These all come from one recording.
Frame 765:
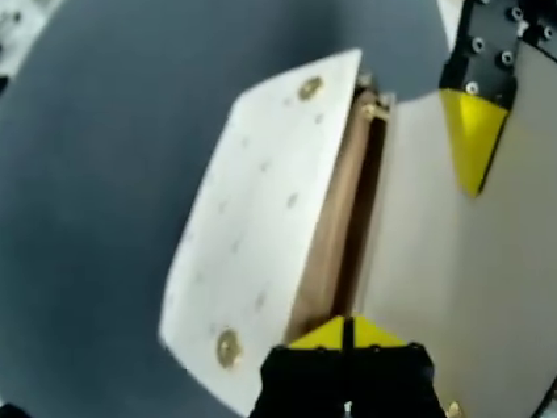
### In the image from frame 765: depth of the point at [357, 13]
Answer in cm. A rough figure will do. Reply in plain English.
The depth is 36 cm.

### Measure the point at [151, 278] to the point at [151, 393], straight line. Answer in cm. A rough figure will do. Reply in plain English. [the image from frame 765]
Straight line: 12 cm.

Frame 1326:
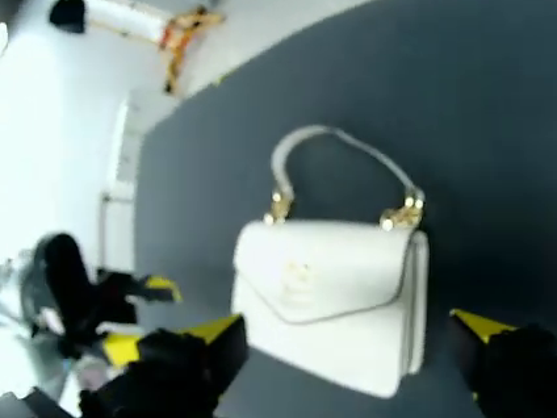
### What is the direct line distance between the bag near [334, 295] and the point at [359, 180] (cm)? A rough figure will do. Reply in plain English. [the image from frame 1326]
I'd say 12 cm.

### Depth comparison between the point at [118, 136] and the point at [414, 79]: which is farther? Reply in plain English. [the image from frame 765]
I'd go with the point at [414, 79].

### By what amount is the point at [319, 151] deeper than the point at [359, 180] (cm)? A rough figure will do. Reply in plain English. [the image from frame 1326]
That's about 4 cm.

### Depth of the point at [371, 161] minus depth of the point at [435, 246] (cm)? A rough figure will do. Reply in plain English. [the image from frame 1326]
5 cm.

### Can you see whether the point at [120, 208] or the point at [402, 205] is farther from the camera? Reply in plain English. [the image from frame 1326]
The point at [120, 208], it's more distant.

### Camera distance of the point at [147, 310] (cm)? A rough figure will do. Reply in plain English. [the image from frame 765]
23 cm from the camera.

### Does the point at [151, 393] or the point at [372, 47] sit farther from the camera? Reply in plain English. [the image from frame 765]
The point at [372, 47], I'd say.

